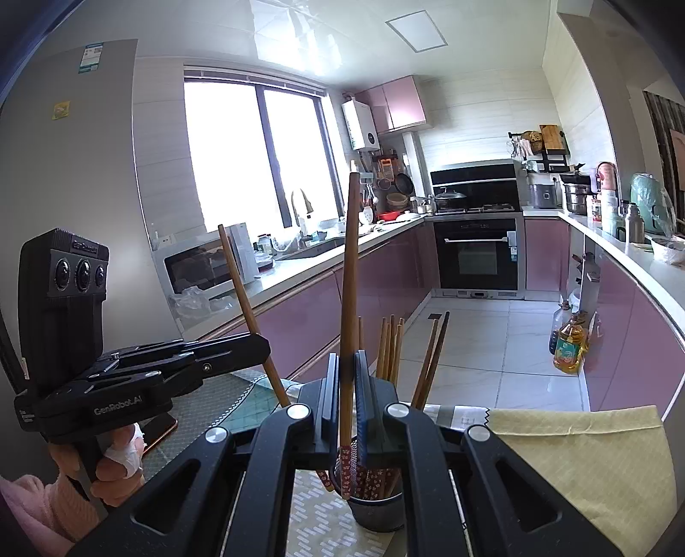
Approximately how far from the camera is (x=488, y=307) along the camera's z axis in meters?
2.031

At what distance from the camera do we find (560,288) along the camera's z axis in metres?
1.705

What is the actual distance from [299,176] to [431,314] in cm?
160.7

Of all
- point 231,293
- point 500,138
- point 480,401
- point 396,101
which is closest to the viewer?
point 231,293

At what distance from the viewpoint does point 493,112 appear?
1826 mm

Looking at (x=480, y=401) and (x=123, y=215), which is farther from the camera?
(x=480, y=401)

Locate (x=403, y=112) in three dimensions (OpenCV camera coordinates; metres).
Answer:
(0.599, -1.845, 2.121)

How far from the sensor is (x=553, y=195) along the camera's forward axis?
5.214 ft

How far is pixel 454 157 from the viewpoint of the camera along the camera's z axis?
2.278 metres

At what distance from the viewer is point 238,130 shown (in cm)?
143.9

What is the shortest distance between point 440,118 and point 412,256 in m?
1.625

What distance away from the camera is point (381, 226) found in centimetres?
200.2

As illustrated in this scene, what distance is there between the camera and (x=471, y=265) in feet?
7.060

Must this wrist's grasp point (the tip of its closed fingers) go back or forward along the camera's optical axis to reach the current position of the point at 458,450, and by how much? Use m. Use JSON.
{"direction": "back", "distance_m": 0.066}

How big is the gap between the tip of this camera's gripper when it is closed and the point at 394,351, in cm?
12.4

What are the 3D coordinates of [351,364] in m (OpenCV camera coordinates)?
(0.004, 0.030, 0.115)

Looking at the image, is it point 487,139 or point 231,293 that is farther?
point 487,139

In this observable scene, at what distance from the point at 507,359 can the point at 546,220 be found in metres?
1.186

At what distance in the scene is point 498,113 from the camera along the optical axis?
1798 millimetres

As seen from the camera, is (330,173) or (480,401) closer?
(480,401)

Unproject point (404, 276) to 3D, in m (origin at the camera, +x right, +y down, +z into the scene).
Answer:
(0.458, -0.148, 1.924)

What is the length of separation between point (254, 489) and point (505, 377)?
158.7 centimetres

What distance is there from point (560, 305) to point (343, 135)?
2480 millimetres

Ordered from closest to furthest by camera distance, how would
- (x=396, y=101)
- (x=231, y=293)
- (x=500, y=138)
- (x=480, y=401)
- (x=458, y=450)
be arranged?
(x=458, y=450) < (x=231, y=293) < (x=480, y=401) < (x=500, y=138) < (x=396, y=101)

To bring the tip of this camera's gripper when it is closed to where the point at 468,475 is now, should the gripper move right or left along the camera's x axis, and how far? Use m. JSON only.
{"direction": "right", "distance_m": 0.035}

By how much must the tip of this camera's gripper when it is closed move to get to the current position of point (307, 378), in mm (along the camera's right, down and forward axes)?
(-155, 311, 949)

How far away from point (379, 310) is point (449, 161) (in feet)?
6.155
